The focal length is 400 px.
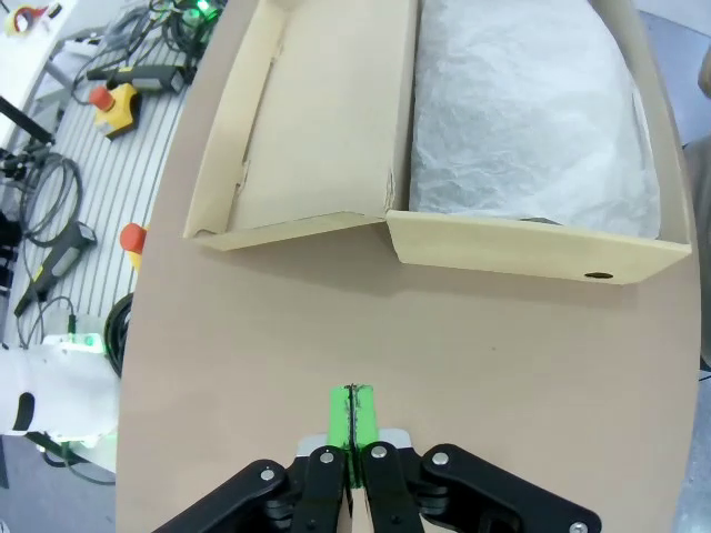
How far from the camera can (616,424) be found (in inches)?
9.87

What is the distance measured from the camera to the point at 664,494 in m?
0.22

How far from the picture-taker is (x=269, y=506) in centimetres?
9.0

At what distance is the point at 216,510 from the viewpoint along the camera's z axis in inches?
3.23

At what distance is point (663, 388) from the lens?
0.24m

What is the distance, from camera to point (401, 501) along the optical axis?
0.08 metres

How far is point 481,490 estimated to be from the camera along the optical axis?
0.270ft

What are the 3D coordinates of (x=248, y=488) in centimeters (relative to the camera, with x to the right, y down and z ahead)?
(-2.4, 5.2, 9.0)

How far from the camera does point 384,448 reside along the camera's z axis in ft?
0.33

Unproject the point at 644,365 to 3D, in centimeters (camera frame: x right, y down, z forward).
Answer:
(23.3, 6.7, 25.1)

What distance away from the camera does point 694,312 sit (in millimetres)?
243
